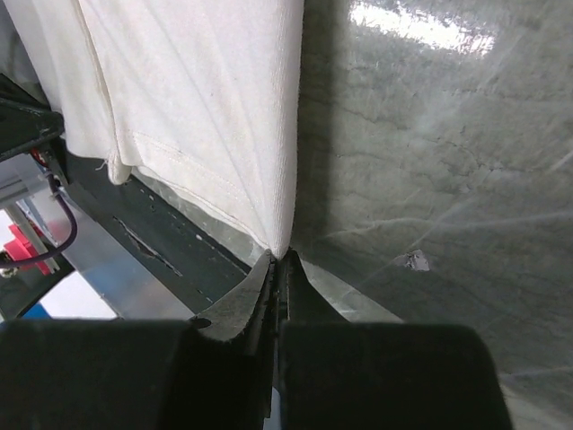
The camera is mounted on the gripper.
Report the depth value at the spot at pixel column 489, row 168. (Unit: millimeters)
82

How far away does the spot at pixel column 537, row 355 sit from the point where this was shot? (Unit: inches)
3.9

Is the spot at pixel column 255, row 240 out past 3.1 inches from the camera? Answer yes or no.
yes

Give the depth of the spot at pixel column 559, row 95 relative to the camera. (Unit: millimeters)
66

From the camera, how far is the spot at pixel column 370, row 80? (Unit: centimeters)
9.2

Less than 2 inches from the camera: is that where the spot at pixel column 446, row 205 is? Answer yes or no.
no

